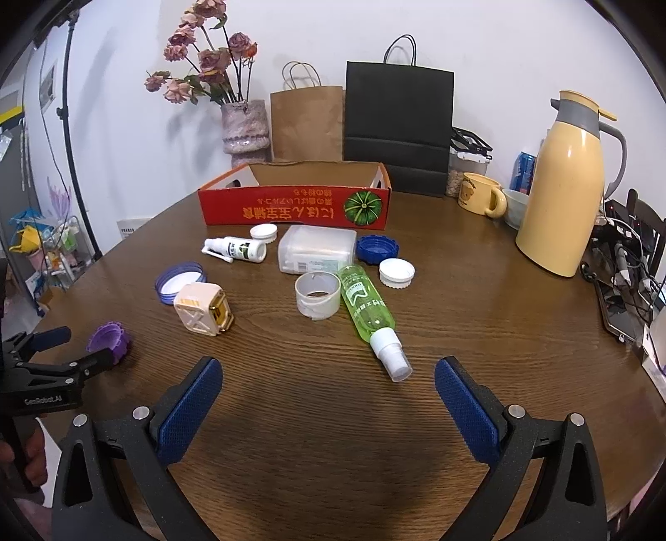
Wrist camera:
### i need the depth for the surface at (205, 279)
Answer in millimetres.
288 mm

### Please tell me the depth of the surface at (375, 151) as seen from the camera. Answer in millimetres.
537 mm

### Please tell me the depth of the surface at (411, 385) as seen from the camera. Answer in millimetres.
182 mm

### In terms of distance from the camera, by what margin does the surface at (498, 265) exceed the surface at (219, 352) (millimetres)?
112 mm

